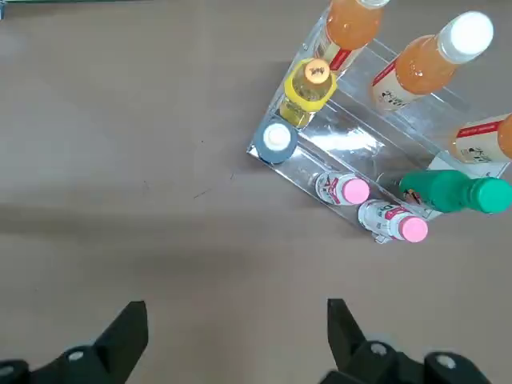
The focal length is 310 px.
gripper advance to level with the green bottle (centimetres): 29
the green bottle horizontal offset from tool tip (centimetres; use signs: + is right): 28
